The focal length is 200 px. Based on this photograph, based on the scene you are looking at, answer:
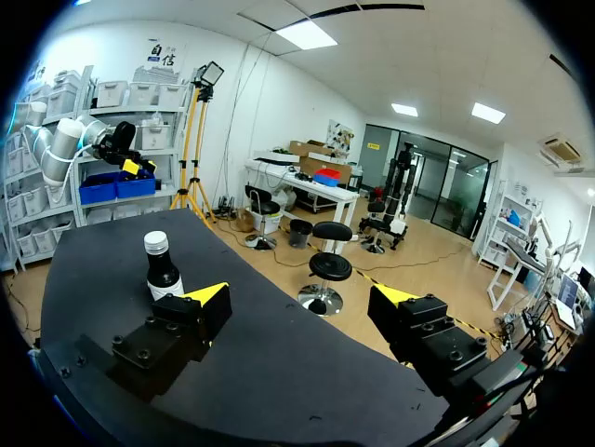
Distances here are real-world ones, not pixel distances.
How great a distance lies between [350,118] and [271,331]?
5.215 metres

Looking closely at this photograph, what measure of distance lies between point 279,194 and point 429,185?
411.4 cm

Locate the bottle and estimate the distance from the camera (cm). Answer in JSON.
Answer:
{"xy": [164, 273], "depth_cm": 25.5}

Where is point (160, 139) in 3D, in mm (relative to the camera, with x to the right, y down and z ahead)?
(-1294, -740, 1329)

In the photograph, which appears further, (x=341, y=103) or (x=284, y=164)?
(x=341, y=103)

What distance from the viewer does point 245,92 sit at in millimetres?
2267

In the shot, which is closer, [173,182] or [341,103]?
[173,182]

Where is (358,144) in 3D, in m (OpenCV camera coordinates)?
(1.666, -2.236, 5.343)

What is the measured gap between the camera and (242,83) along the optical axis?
7.067 ft

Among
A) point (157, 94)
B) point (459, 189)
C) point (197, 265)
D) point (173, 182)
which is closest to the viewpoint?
point (197, 265)

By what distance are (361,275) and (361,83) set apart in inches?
131.93

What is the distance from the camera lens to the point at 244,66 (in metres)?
2.039

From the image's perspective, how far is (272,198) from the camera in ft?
9.729

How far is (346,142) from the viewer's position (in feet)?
15.463

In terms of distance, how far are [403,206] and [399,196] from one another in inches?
7.60

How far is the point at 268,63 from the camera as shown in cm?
228.6

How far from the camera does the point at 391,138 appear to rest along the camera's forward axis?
4.944 meters

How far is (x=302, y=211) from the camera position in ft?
11.325
